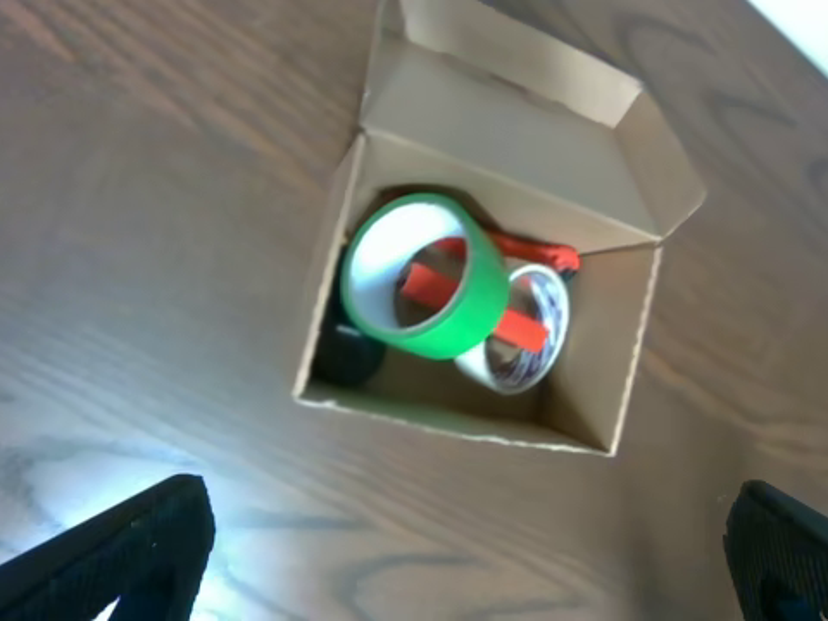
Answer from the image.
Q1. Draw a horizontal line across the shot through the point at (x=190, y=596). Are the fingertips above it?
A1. yes

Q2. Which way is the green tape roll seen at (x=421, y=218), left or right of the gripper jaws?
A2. left

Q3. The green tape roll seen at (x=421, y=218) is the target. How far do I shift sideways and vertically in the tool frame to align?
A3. 2.8 cm to the left; 2.6 cm down

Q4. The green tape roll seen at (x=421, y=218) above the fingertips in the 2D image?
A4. yes

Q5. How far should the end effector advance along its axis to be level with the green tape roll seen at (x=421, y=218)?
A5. about 25.7 cm

